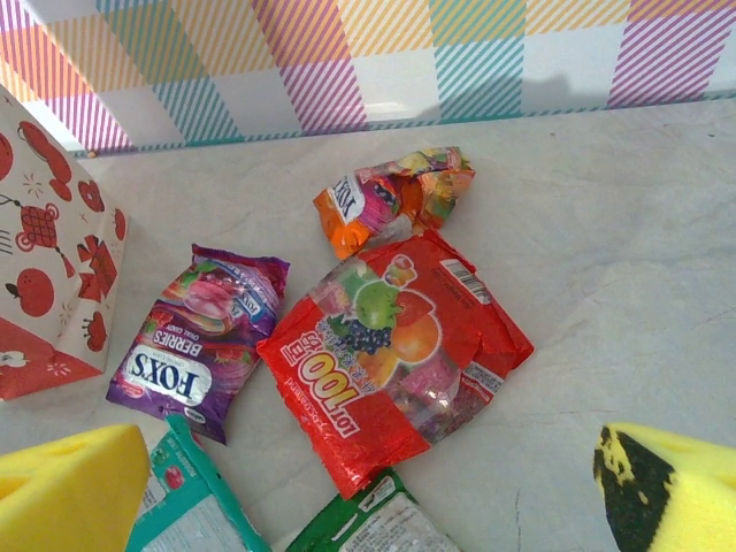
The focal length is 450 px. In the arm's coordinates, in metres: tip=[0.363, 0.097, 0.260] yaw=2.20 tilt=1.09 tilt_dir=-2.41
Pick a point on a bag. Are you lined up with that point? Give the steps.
Bag: at (51, 288)
Going straight down, the gripper lands at: (448, 547)
Error right in the image ≈ -0.308 m
Error up in the image ≈ 0.190 m
Image right, in the arm's axes = (cos(yaw), sin(yaw)) = (cos(2.20), sin(2.20)) = (-0.589, 0.808)
Image up, in the arm's axes = (-sin(yaw), cos(yaw)) = (-0.808, -0.589)
Move = error right × image right + error up × image up = -0.308 × (-0.589, 0.808) + 0.190 × (-0.808, -0.589) = (0.028, -0.361) m
Target = tip + move = (0.363, 0.097) + (0.028, -0.361) = (0.391, -0.264) m
Distance to move = √(0.028² + (-0.361)²) = 0.362 m
Lined up (within 0.02 m)? 0.362 ≥ 0.02, so no
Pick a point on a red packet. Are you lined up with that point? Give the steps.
Red packet: at (397, 358)
Going straight down, the gripper lands at: (448, 547)
Error right in the image ≈ -0.019 m
Error up in the image ≈ 0.109 m
Image right, in the arm's axes = (cos(yaw), sin(yaw)) = (cos(2.20), sin(2.20)) = (-0.589, 0.808)
Image up, in the arm's axes = (-sin(yaw), cos(yaw)) = (-0.808, -0.589)
Move = error right × image right + error up × image up = -0.019 × (-0.589, 0.808) + 0.109 × (-0.808, -0.589) = (-0.077, -0.080) m
Target = tip + move = (0.363, 0.097) + (-0.077, -0.080) = (0.286, 0.017) m
Distance to move = √((-0.077)² + (-0.080)²) = 0.111 m
Lined up (within 0.02 m)? 0.111 ≥ 0.02, so no
